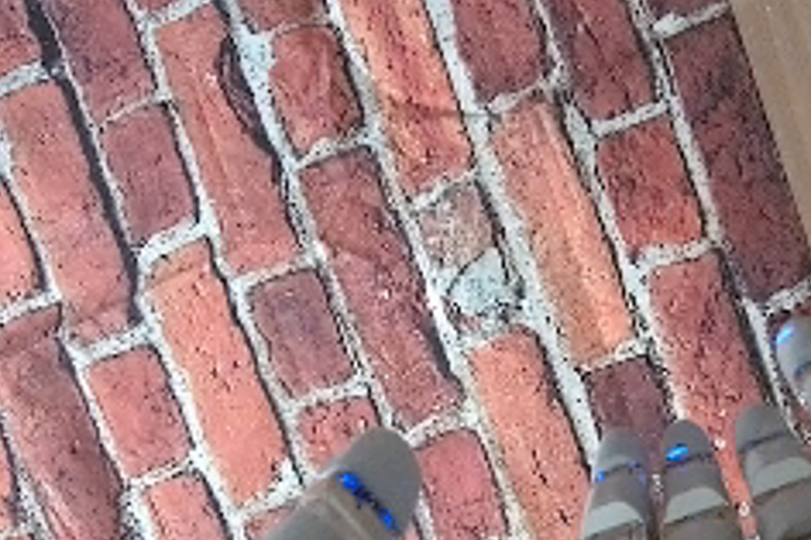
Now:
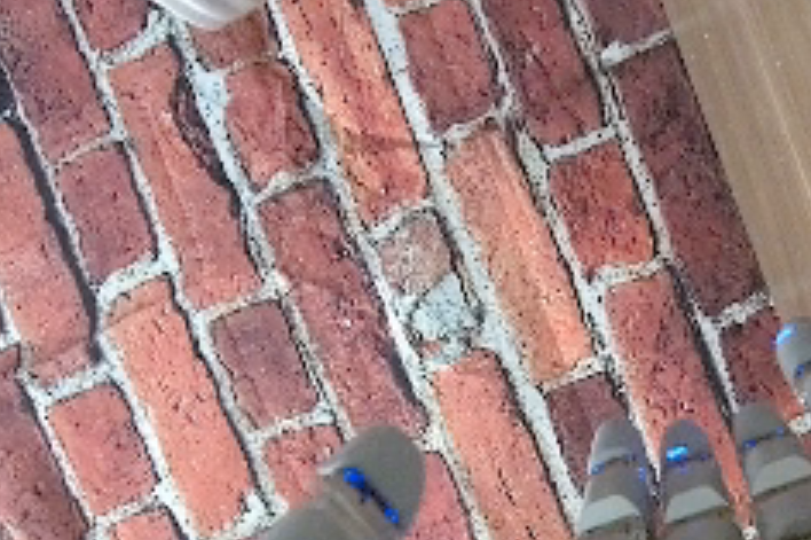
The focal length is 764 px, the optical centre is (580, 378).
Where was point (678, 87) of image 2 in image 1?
[733, 63]
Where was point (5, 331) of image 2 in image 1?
[46, 290]
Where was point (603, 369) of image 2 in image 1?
[644, 352]
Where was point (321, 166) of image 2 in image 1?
[364, 134]
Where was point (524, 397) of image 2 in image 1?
[561, 377]
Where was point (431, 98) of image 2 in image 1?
[478, 67]
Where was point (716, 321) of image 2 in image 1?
[763, 307]
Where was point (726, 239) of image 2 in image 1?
[777, 222]
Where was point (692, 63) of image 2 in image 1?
[750, 37]
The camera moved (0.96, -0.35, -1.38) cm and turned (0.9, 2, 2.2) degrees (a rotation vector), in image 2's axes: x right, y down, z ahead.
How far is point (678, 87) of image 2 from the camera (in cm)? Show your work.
In image 1: (733, 63)
Lens distortion: small, but non-square pixels can throw off triangulation
Estimated depth ≈ 55.2 cm
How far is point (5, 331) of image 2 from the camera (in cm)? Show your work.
In image 1: (46, 290)
Lens distortion: small
Without the rotation = (46, 290) rotated by (-0.9, -2, -2.2) degrees = (3, 322)
Parallax in y = 322 - 331 = -9 px, too small to triangulate
Estimated depth ≈ 58.4 cm
